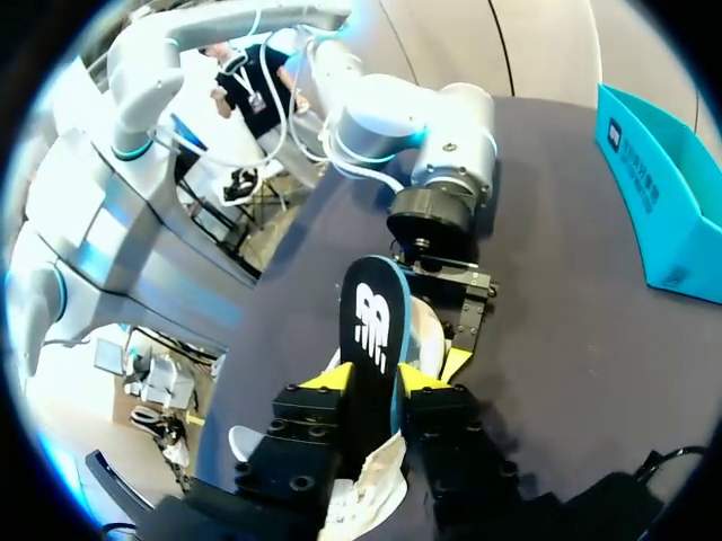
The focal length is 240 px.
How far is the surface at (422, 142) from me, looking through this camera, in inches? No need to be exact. 10 inches
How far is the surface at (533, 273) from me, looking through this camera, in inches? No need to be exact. 9 inches
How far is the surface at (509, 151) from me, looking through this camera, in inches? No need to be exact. 14 inches
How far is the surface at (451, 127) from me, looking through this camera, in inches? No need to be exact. 9 inches
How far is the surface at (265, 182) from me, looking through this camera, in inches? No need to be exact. 92 inches
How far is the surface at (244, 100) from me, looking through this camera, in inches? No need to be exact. 40 inches
